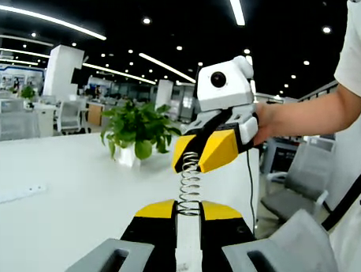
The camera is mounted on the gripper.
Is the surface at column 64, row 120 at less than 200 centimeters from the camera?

No

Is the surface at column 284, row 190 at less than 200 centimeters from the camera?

Yes

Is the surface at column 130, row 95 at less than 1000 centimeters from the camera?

Yes

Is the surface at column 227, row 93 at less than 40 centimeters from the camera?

Yes

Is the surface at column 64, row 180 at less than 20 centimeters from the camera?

No

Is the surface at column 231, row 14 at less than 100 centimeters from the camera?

No

